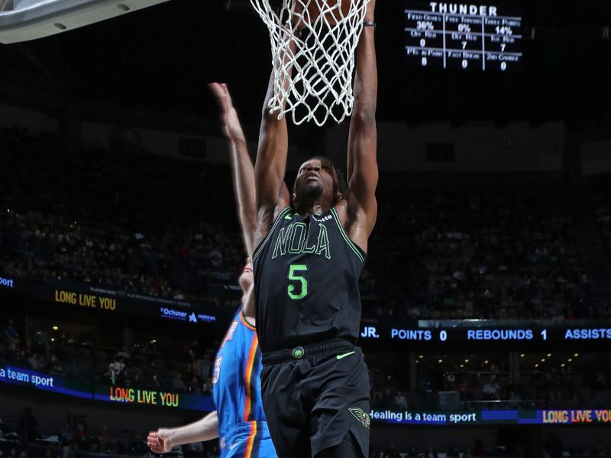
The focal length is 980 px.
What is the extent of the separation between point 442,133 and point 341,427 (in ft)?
91.0

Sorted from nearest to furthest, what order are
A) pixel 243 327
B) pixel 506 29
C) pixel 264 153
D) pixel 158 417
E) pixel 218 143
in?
pixel 264 153 → pixel 243 327 → pixel 506 29 → pixel 158 417 → pixel 218 143

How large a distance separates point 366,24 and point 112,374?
17.5 m

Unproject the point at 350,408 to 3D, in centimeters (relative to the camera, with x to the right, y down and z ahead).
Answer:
(16, 62, 339)

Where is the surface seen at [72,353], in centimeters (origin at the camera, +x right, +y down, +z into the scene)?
(-488, 261, 2042)

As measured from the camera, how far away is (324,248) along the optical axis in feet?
12.1

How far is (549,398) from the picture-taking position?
76.7 ft

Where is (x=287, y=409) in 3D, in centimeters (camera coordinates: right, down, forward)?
(-6, 64, 346)

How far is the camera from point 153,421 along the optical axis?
23.7 m

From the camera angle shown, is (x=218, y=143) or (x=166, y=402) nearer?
(x=166, y=402)

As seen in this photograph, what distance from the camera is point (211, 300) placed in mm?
23547

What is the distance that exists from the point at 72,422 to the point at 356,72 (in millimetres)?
19233

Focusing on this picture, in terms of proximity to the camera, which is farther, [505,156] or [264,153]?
[505,156]

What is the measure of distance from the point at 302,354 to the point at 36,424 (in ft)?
54.4

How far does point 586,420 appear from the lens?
22922mm

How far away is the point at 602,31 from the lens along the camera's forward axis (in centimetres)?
2475

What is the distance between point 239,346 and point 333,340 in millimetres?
1410

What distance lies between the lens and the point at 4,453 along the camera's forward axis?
16.3m

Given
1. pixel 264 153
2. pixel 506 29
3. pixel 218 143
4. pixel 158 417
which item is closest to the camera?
pixel 264 153

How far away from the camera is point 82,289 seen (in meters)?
21.4

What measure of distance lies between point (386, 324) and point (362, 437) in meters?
21.3

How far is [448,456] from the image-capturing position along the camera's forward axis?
22969 mm

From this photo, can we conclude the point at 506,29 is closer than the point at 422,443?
Yes
